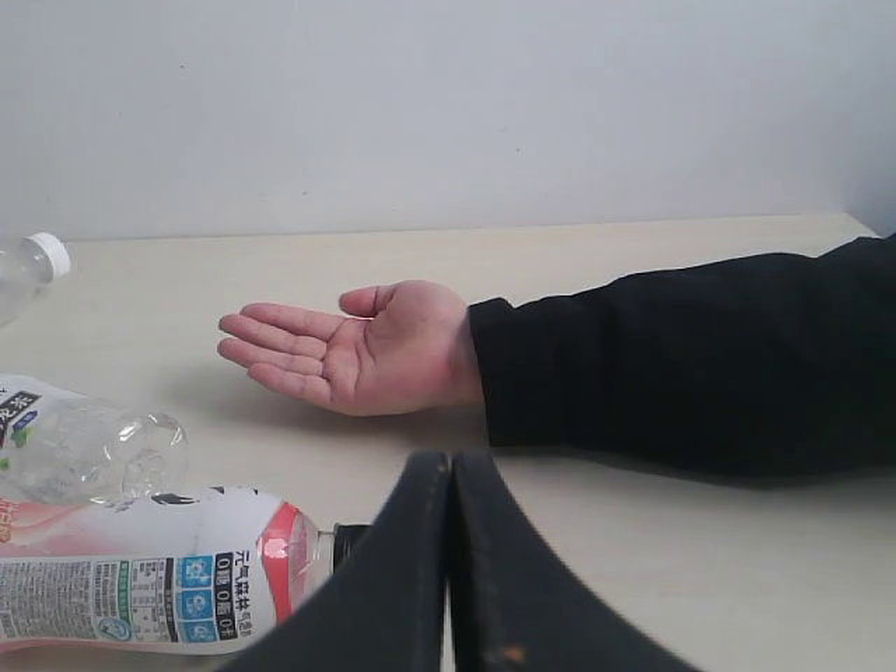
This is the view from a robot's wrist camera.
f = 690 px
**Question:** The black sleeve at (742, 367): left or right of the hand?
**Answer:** Right

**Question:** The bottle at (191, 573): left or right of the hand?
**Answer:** Left

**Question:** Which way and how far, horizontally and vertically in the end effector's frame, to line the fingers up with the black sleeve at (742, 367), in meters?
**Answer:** Right 0.146 meters, down 0.072 meters

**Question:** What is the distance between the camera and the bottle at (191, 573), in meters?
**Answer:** About 0.247 meters

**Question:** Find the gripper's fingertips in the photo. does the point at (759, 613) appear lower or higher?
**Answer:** Lower

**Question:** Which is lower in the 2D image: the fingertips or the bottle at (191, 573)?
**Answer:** The bottle at (191, 573)

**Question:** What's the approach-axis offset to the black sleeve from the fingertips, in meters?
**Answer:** About 0.206 meters

